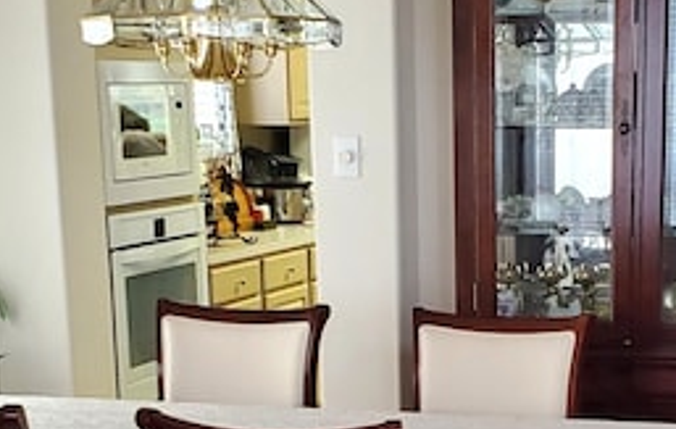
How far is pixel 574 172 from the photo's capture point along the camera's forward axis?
3.55 m

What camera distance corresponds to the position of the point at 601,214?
3.51m

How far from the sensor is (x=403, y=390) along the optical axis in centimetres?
379

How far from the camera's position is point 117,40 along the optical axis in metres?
2.54

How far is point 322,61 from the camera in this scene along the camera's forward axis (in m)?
3.74

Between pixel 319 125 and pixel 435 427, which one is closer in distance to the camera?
pixel 435 427

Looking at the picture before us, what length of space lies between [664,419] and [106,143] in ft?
7.62

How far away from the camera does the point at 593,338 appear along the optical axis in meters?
3.44

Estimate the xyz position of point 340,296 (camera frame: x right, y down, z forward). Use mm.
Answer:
(11, 256, 3801)

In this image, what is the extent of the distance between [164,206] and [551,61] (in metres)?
1.96

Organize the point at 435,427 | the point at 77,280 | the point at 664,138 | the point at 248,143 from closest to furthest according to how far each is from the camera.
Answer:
the point at 435,427 < the point at 664,138 < the point at 77,280 < the point at 248,143

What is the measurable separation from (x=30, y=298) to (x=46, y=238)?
0.22 m

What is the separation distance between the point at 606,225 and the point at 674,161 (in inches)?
10.6

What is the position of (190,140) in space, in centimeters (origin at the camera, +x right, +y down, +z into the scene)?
(-61, -31, 529)

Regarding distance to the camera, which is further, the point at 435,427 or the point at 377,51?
the point at 377,51

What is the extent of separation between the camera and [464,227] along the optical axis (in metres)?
3.54

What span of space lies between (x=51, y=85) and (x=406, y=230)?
50.6 inches

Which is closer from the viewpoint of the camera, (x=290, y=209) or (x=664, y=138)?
(x=664, y=138)

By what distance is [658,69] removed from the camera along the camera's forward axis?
3.35m

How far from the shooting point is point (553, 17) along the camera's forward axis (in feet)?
11.6

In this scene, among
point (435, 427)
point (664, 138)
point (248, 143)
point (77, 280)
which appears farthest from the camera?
point (248, 143)

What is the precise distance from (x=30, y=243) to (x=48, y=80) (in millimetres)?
553

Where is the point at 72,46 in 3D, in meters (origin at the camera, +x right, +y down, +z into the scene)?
(-0.88, -0.56, 4.25)
